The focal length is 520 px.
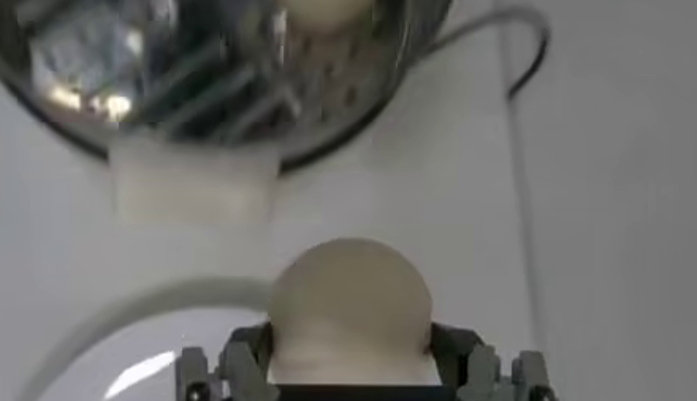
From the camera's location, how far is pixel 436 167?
1.810 feet

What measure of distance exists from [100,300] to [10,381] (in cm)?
9.3

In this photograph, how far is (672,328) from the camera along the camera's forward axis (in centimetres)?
46.0

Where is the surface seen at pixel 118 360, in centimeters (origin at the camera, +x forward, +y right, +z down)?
(42.8, -19.6, 13.6)

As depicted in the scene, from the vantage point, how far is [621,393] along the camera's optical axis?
434 mm

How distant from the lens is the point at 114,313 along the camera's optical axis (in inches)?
17.53

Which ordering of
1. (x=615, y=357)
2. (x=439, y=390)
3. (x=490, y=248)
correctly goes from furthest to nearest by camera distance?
(x=490, y=248) → (x=615, y=357) → (x=439, y=390)

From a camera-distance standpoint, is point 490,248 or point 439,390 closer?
point 439,390

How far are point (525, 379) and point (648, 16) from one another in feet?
1.668

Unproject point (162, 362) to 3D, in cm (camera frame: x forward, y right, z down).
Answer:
(43.3, -16.0, 13.8)

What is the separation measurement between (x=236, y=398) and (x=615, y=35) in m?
0.525

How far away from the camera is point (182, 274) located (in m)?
0.466

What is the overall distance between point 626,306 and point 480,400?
1.212ft

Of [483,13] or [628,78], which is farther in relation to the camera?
[483,13]

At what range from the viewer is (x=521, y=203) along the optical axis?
524 mm

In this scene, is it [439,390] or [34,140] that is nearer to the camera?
[439,390]

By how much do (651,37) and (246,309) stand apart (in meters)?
0.479

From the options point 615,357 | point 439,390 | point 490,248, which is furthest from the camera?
point 490,248

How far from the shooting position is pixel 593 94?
50.3 cm

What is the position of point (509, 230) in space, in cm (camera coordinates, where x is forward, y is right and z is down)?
(54.4, 16.6, 3.2)

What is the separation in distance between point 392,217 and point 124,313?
26.7cm

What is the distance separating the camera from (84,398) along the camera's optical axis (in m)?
0.415

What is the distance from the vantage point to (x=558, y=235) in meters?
0.471
